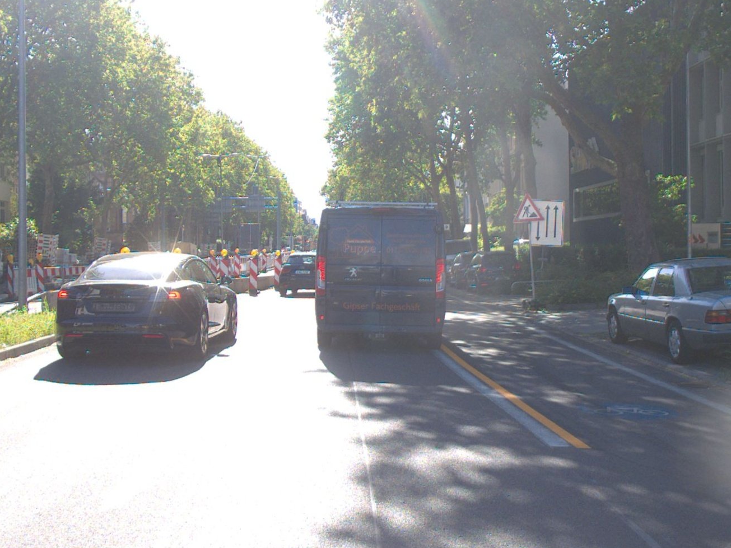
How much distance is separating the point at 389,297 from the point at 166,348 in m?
3.57

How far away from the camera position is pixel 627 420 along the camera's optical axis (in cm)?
860

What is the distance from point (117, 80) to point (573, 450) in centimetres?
4547

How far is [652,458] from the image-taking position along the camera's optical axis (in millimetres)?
7047

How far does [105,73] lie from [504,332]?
3407 centimetres

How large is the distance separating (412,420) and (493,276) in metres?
23.7

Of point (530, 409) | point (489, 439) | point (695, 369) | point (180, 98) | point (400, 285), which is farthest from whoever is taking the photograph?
point (180, 98)

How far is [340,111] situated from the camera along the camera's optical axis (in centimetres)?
6564

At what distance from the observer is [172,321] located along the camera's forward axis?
11537 mm

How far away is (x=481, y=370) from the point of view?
1197 centimetres

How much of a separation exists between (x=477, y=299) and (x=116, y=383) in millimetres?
19613

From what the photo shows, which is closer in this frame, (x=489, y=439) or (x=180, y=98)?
(x=489, y=439)

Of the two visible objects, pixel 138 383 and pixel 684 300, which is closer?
pixel 138 383

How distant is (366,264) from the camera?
13438mm

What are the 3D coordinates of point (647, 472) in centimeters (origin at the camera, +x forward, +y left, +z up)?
(656, -203, -137)

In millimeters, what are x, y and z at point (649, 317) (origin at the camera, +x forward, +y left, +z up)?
(14331, -4488, -662)

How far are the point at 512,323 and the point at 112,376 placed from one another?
11.0 meters

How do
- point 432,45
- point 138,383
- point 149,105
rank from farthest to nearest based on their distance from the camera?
point 149,105, point 432,45, point 138,383

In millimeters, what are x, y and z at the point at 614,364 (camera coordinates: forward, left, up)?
(13079, -3585, -1241)

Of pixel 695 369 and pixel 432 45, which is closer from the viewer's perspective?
pixel 695 369

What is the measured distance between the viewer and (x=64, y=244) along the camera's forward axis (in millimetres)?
73144

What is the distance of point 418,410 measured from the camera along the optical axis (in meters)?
8.89

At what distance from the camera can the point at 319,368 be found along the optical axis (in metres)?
11.8
